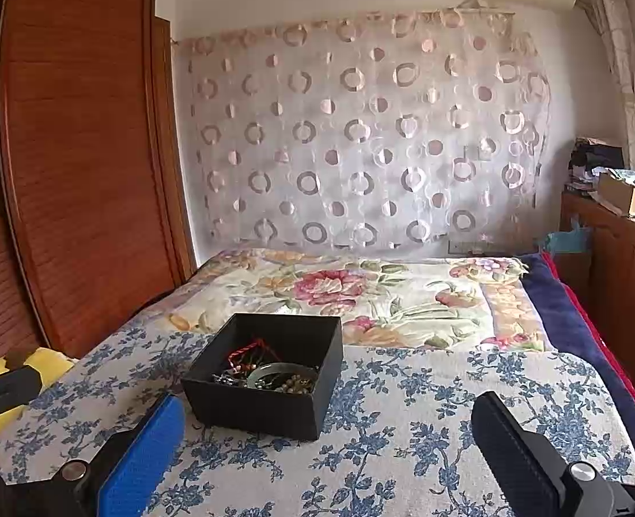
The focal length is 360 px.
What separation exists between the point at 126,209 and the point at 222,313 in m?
0.541

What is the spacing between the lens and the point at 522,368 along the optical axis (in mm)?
330

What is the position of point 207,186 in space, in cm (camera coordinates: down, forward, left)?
(-50.5, 234.0, 75.3)

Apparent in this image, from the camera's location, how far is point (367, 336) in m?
0.937

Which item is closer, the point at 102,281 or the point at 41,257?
the point at 41,257

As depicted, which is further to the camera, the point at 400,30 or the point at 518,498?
the point at 400,30

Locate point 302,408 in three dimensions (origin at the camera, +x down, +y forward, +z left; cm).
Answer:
(12.0, 26.8, 1.3)

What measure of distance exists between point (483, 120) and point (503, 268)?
1025 mm

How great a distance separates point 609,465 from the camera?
7.22 inches

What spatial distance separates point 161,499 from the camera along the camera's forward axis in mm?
221

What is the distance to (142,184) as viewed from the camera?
49.33 inches

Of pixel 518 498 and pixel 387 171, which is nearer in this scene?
pixel 518 498

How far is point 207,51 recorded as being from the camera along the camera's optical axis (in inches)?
80.00

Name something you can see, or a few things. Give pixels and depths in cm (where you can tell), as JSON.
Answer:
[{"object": "black open box", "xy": [267, 399], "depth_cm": 27.2}, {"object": "pale green bangle", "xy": [276, 370]}]

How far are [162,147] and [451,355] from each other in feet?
4.555

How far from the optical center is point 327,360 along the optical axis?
307mm

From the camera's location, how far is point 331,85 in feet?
6.455

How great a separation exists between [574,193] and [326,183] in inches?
61.04
